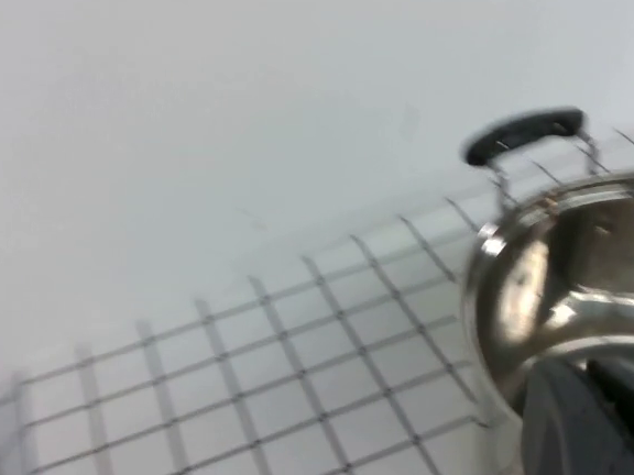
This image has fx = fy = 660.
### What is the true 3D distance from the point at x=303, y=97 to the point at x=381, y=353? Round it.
~0.20 meters

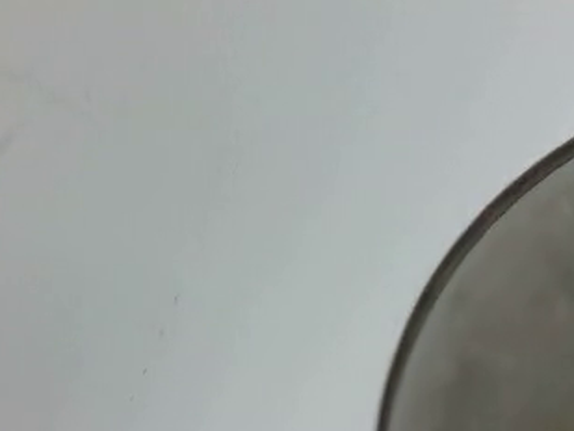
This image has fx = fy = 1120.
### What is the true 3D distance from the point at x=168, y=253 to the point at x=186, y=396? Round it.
~0.12 meters

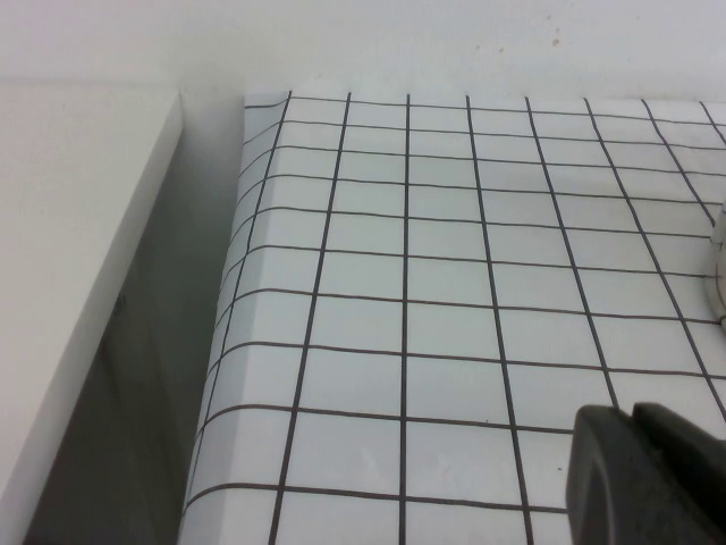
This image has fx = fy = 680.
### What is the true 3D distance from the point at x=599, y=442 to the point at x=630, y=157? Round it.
~0.47 meters

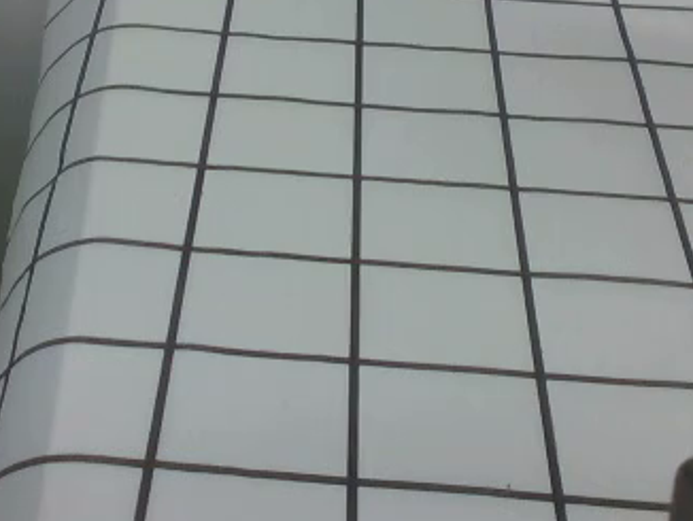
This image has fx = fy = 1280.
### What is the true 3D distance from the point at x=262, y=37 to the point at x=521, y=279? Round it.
~0.15 meters

